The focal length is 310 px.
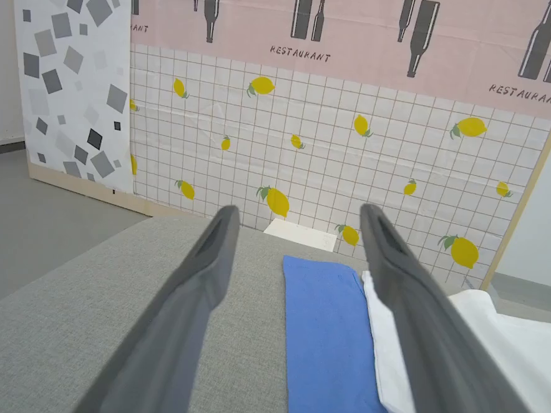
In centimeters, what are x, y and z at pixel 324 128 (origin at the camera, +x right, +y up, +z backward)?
(14.8, 23.6, -91.4)

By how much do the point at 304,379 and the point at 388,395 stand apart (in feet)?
0.24

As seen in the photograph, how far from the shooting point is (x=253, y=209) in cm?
108.9

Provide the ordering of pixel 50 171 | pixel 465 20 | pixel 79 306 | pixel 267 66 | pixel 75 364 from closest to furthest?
pixel 75 364 < pixel 79 306 < pixel 465 20 < pixel 267 66 < pixel 50 171

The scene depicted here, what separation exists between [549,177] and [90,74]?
1.60m

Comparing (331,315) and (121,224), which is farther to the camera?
(121,224)

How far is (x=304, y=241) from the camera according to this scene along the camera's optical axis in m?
0.96

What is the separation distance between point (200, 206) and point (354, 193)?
1.850 ft

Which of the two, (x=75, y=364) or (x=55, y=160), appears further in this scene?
(x=55, y=160)

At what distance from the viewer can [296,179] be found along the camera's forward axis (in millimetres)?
999

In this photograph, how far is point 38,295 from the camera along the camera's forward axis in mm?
326

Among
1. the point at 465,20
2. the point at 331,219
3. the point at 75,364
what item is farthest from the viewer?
the point at 331,219

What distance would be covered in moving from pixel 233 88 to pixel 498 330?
89.0 centimetres

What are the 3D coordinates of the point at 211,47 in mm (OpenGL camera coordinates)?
(-196, 492, -928)

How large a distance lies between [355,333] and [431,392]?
278 mm

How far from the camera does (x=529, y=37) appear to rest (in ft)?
2.24

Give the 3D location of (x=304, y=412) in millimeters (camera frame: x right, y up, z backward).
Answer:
(23, -162, -244)

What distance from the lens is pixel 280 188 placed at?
102.6 centimetres

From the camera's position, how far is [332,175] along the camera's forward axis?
37.64 inches

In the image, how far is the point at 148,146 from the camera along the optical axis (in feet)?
3.70

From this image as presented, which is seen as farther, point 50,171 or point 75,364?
point 50,171

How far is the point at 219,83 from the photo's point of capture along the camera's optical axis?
0.96 metres

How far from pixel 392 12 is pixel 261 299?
0.79 meters
